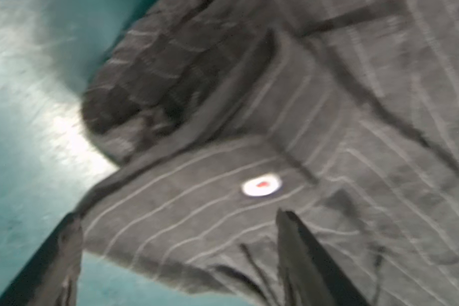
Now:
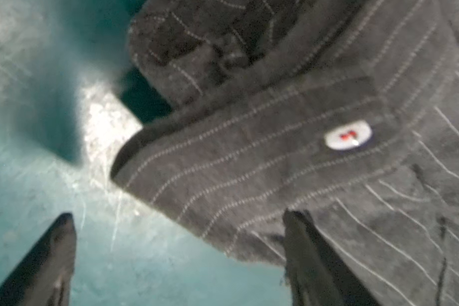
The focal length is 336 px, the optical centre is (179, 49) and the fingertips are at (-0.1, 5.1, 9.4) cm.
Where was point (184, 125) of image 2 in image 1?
[124, 182]
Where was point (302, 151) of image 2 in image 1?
[226, 198]
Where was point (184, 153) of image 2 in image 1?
[127, 207]
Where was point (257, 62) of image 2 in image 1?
[176, 131]
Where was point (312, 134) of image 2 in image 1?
[231, 185]
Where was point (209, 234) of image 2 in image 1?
[160, 276]
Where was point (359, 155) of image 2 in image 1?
[275, 200]
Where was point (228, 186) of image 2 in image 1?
[169, 231]
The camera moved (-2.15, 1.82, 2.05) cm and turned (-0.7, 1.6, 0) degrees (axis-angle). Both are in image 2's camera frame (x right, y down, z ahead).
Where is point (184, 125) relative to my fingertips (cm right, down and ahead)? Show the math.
Match in image 1: (124, 182)
Lens distortion: small
With the camera's turn undone = (124, 182) rotated by (0.7, -1.6, 0) degrees = (115, 178)
Disparity in x = 115 - 184 = -69 px
Pixels from centre = 115 - 179 = -64 px
Depth = (focal length * move right - pixels from centre * move ahead) / disparity = (336 * (-2.15) - (-64) * 2.05) / (-69) = (-722.4 - (-131.2)) / (-69) = -591.2 / (-69) = 8.6 cm
Right of the camera = (x - centre x) * depth / focal length = (184 - 179) * 8.6 / 336 = 0.1 cm
Down from the camera = (y - centre y) * depth / focal length = (125 - 49) * 8.6 / 336 = 1.9 cm
From the fingertips = (right, down, depth) - fingertips = (0.1, 1.9, 8.6) - (-0.1, 5.1, 9.4) = (0.2, -3.2, -0.8) cm
Between the fingers? no
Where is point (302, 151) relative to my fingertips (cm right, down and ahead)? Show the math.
Match in image 1: (226, 198)
Lens distortion: small
With the camera's turn undone = (226, 198) rotated by (0.7, -1.6, 0) degrees = (216, 193)
Disparity in x = 216 - 302 = -86 px
Pixels from centre = 216 - 179 = 37 px
Depth = (focal length * move right - pixels from centre * move ahead) / disparity = (336 * (-2.15) - 37 * 2.05) / (-86) = (-722.4 - 75.85) / (-86) = -798.25 / (-86) = 9.3 cm
Right of the camera ≈ 3.4 cm
Down from the camera ≈ 2.6 cm
From the fingertips = (right, down, depth) - fingertips = (3.4, 2.6, 9.3) - (-0.1, 5.1, 9.4) = (3.5, -2.5, -0.1) cm
Between the fingers? no
